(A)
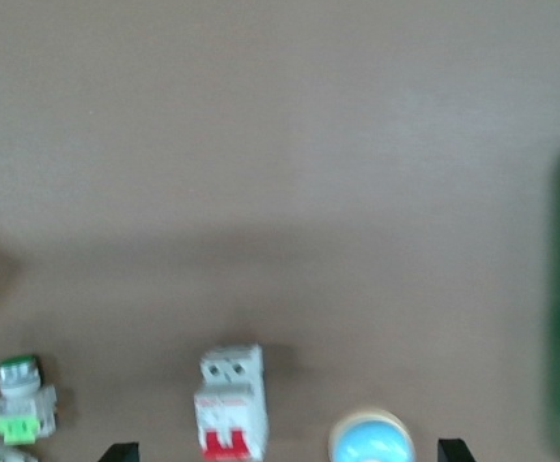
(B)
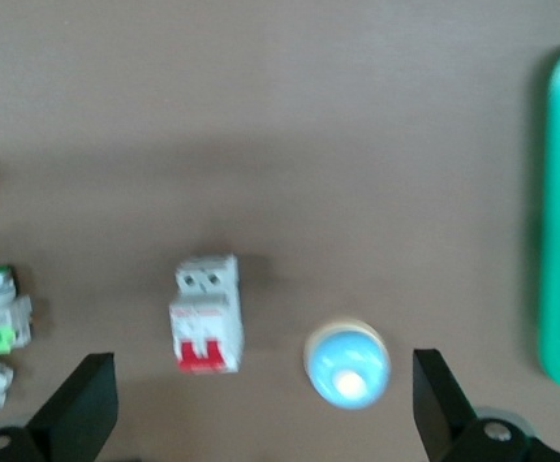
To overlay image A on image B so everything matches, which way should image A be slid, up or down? up
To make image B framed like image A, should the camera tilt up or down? up
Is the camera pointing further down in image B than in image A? yes
